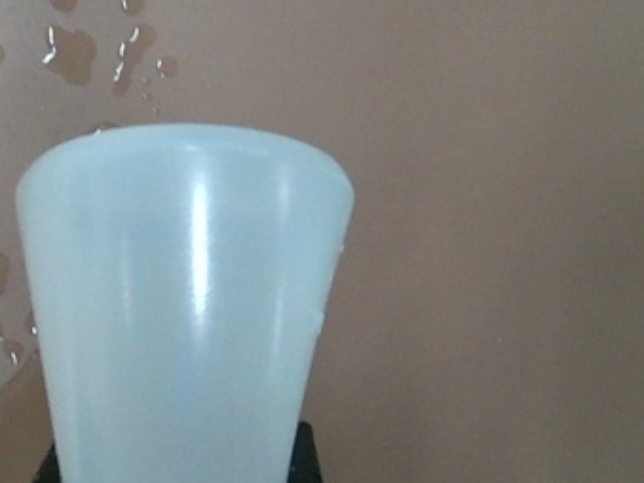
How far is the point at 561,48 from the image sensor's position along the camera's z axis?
1.441 feet

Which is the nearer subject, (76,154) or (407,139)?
(76,154)

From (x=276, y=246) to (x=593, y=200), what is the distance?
392mm

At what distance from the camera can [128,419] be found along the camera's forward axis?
4.64 inches

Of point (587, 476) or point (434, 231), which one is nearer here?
point (434, 231)

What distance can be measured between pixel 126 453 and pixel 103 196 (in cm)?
4.2

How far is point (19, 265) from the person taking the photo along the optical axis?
0.324m

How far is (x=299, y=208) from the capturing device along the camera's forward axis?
128 millimetres

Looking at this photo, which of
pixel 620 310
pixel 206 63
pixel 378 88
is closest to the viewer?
pixel 206 63

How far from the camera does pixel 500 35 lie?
418mm

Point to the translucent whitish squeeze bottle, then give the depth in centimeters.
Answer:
(183, 360), 11.8 centimeters

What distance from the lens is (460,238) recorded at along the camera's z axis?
17.11 inches

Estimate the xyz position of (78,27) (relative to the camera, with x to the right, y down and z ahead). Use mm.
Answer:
(-109, -96, 314)

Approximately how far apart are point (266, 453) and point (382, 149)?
290 mm

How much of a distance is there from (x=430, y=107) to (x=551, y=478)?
0.862ft

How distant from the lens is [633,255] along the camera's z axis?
50.1 centimetres

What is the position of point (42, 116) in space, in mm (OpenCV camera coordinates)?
(-125, -56, 315)

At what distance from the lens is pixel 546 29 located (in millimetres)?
432
